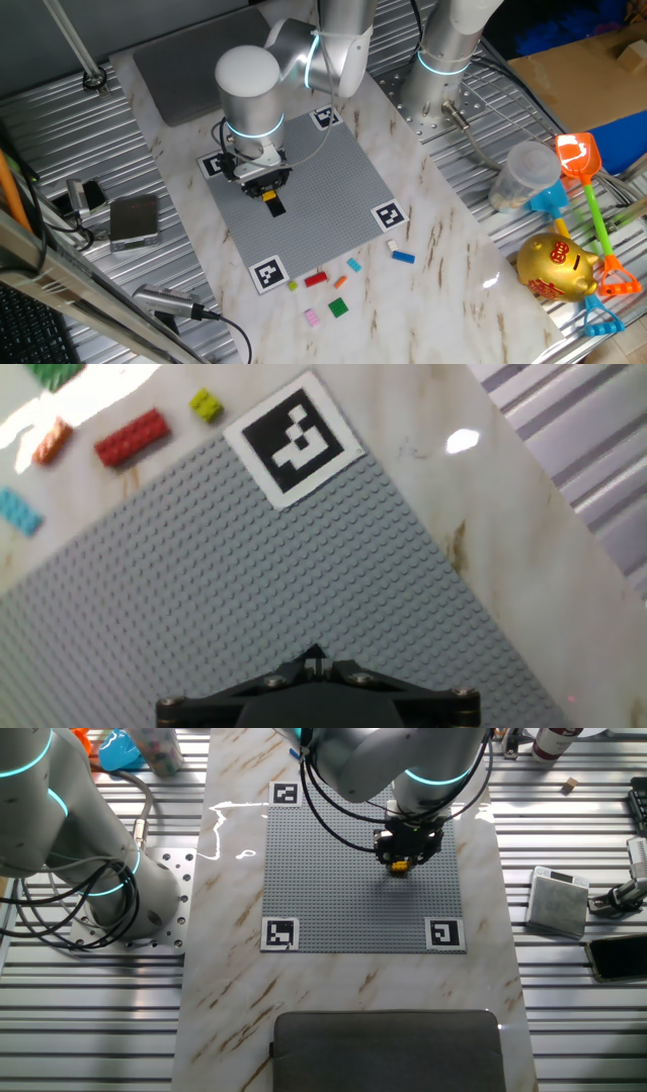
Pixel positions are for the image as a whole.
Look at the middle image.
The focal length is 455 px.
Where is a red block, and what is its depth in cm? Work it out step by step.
Position in the image: (131, 438)
Edge pixels: (100, 459), (164, 419)
Apparent size = sqrt((164 - 100)^2 + (459 - 419)^2) = 75 px
True size ≈ 5.1 cm
Distance = focal length * true size / apparent size = 455 * 5.1 / 75 = 30.9 cm
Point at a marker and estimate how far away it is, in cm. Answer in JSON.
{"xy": [293, 438], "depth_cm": 30.3}
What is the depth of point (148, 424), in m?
0.299
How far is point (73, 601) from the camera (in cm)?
30.8
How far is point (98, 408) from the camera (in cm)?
30.5
